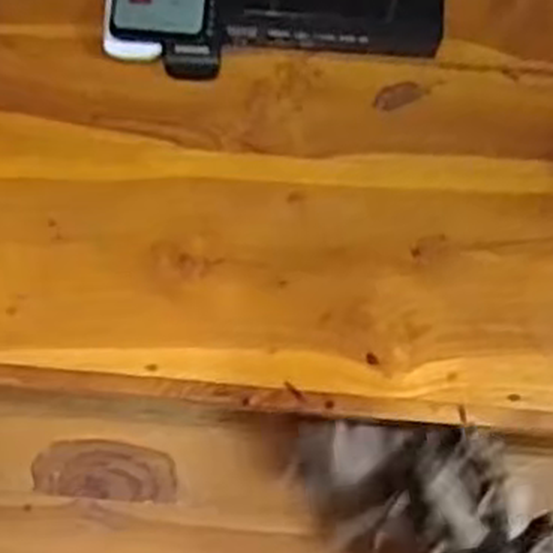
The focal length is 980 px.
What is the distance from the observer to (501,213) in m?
0.761

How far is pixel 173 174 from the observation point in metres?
0.760

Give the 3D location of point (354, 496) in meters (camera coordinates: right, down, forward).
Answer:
(0.064, 0.180, 0.788)

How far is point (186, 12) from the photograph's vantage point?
0.763 meters

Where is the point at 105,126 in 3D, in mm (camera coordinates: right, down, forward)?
(-134, -117, 773)

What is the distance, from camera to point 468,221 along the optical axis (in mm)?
760

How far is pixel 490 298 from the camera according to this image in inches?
29.64

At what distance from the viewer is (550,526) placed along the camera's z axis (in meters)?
0.734

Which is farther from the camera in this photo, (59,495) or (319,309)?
(59,495)

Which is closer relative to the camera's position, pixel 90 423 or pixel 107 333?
pixel 107 333

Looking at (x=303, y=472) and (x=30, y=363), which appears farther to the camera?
(x=303, y=472)

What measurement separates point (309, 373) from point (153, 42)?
284mm

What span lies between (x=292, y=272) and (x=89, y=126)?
0.649 ft

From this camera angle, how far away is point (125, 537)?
32.67 inches

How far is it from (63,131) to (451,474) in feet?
1.314

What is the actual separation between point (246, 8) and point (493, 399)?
0.357 metres

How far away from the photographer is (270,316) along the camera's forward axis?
746 mm

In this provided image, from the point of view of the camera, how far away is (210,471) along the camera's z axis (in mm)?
838

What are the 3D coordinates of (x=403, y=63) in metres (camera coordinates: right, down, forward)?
(0.101, -0.168, 0.787)

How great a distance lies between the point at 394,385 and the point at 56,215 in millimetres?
291

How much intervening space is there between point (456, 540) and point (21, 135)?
45.8 cm
